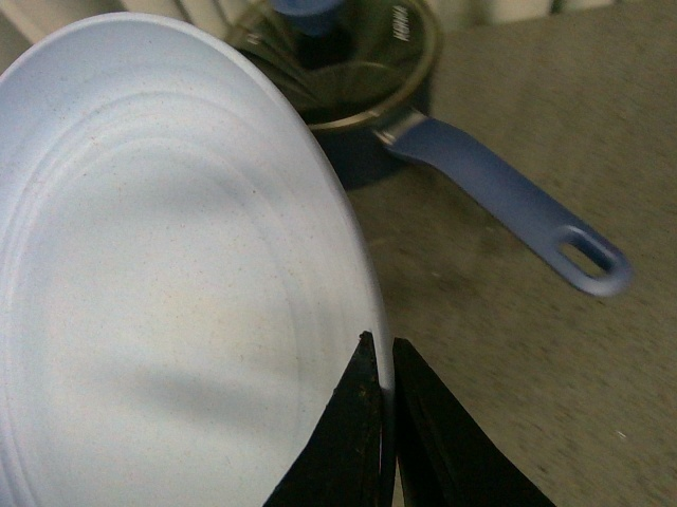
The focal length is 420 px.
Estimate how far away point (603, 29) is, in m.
0.402
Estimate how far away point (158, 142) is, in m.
0.148
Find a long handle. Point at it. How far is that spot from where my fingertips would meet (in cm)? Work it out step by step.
Where the fingertips would meet: at (371, 353), depth ≈ 10.0 cm
Long handle: at (536, 219), depth ≈ 22.7 cm
Ahead = object depth − fingertip depth = 22.7 − 10.0 = 12.7 cm
Right of the fingertips ≈ 9.9 cm
Down from the fingertips ≈ -4.4 cm
Distance = √(ahead² + right² + down²) = √(12.7² + 9.9² + (-4.4)²) = 16.7 cm
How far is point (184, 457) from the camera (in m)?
0.137
